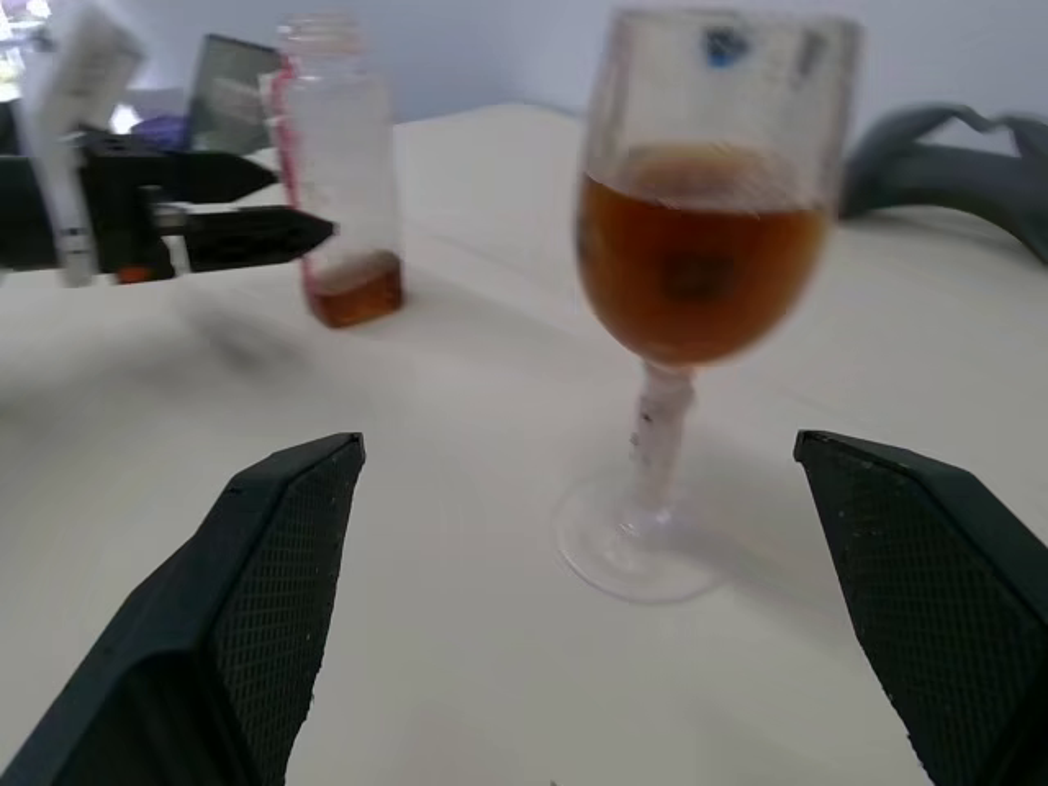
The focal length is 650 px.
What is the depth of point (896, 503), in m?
0.08
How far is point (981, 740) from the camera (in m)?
0.06
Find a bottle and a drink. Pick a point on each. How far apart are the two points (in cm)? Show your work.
Bottle: pixel (333, 121), depth ≈ 31.8 cm
Drink: pixel (696, 249), depth ≈ 15.2 cm
Difference across the image ≈ 16.9 cm
Depth difference = 31.8 − 15.2 = 16.6 cm
Total distance = √(difference across the image² + depth difference²) = √(16.9² + 16.6²) = 23.7 cm
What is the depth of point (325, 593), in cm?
8.4
